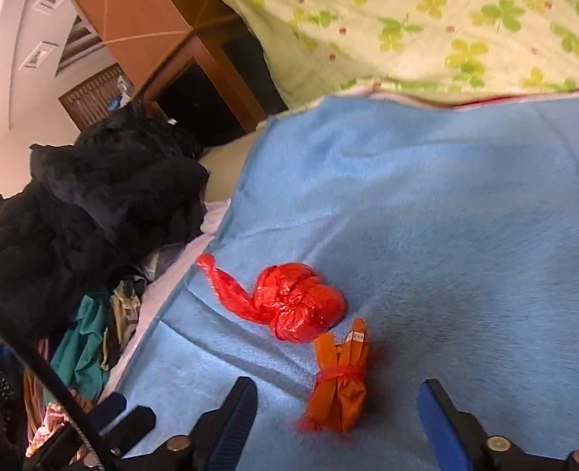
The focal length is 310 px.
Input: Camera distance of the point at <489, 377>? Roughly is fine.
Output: 13 cm
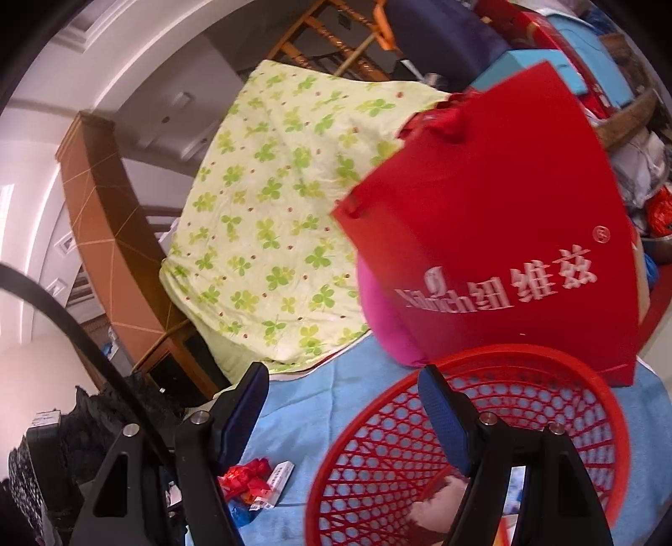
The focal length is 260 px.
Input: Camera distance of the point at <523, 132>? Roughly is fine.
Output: 12 cm
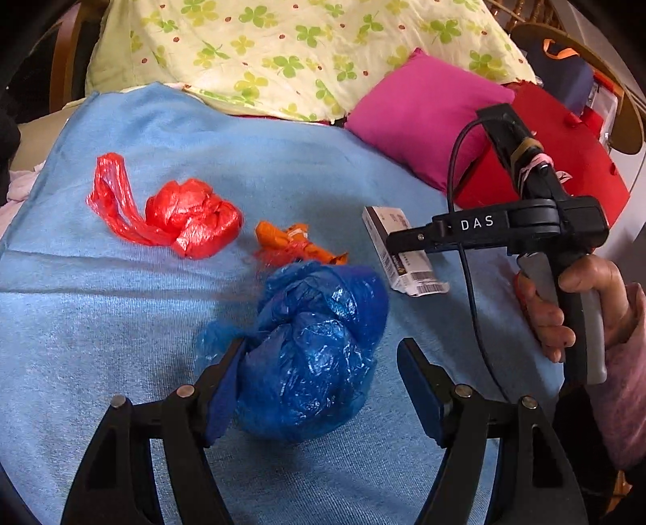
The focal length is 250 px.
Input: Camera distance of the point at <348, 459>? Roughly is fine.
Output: 11 cm
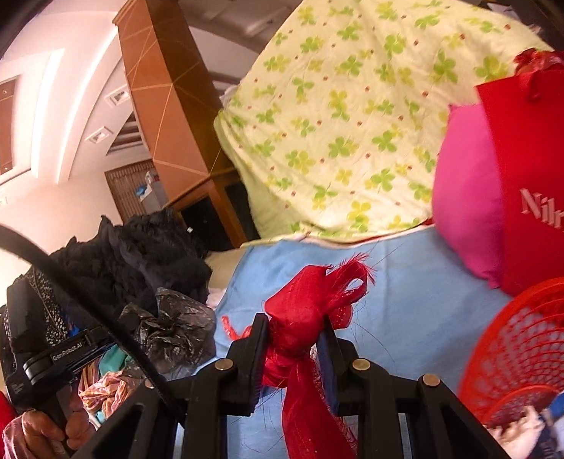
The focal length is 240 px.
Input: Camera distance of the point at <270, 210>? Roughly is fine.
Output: 121 cm
